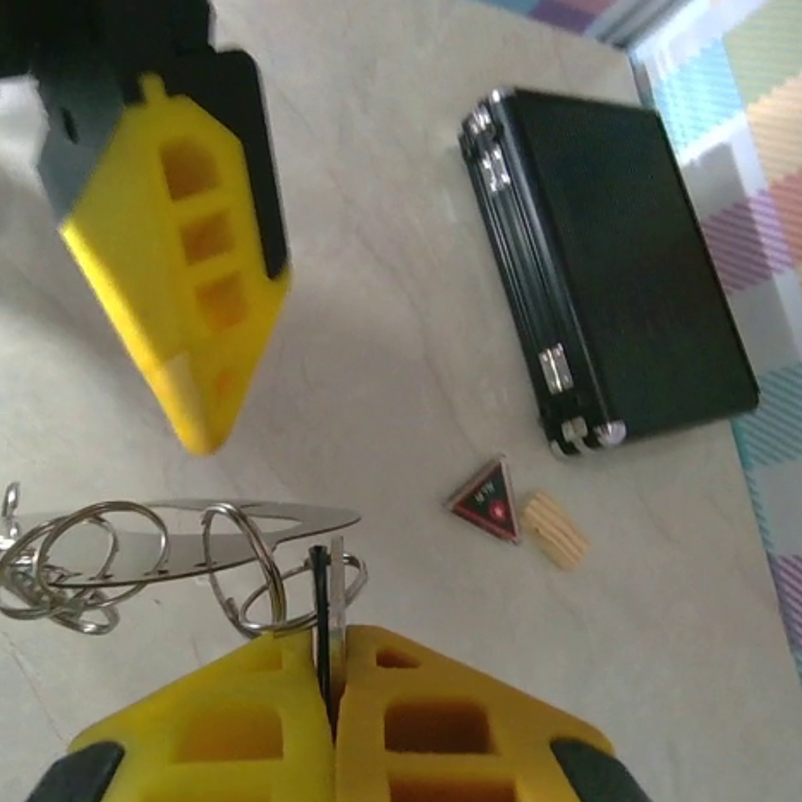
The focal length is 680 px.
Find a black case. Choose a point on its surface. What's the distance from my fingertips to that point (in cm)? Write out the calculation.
Where the fingertips would meet: pixel (332, 669), depth: about 9.3 cm
Black case: pixel (625, 325), depth: about 51.9 cm
Forward = object depth - fingertip depth = 51.9 - 9.3 = 42.6 cm
Right of the fingertips: about 23.3 cm
Down from the fingertips: about -10.4 cm
Straight-line distance = sqrt(forward^2 + right^2 + down^2) = sqrt(42.6^2 + 23.3^2 + (-10.4)^2) = 49.7 cm
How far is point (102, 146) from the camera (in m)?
0.116
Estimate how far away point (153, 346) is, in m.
0.132
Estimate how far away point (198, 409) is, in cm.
12.9
